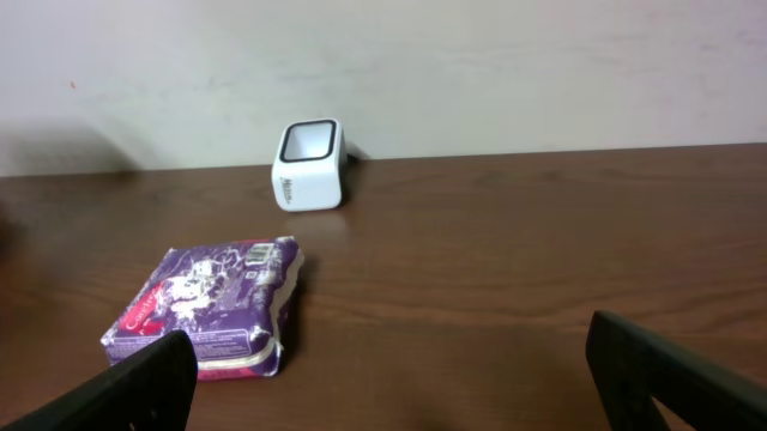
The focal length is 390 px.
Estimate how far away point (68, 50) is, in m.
0.64
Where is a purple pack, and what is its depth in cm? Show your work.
Position in the image: (217, 291)
Opposite edges: (120, 316), (287, 305)
Span in pixels = √((287 − 120)² + (316 − 305)²) = 167 px
True span ≈ 12.6 cm
Distance from the camera = focal length × true span / span in pixels = 390 × 12.6 / 167 = 29.4 cm
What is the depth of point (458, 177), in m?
0.54
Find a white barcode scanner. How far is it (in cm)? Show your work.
Position in the image: (309, 161)
Opposite edges: (273, 165), (342, 165)
Span in pixels = 342 − 273 = 69 px
True span ≈ 8.9 cm
Distance from the camera = focal length × true span / span in pixels = 390 × 8.9 / 69 = 50.3 cm
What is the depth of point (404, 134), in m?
0.61
